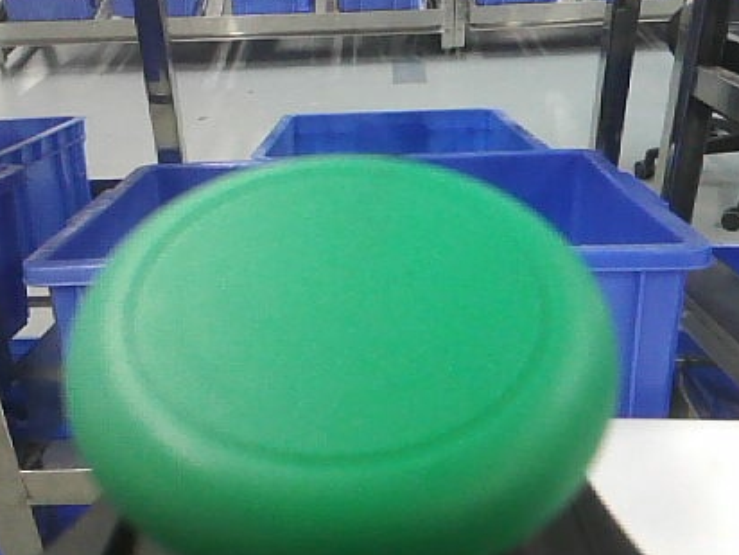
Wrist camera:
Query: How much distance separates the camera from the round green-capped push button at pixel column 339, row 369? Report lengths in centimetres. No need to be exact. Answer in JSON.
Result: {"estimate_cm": 7}
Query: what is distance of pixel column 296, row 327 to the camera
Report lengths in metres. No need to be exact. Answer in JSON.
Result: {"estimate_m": 0.08}
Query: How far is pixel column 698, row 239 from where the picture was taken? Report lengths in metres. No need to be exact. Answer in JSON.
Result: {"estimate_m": 0.63}
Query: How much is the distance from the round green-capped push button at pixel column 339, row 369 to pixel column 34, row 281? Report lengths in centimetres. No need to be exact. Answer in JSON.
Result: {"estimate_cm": 59}
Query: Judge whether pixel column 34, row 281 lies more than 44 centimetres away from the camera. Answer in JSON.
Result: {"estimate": true}
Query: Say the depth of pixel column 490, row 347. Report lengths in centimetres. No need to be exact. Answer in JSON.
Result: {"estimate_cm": 8}
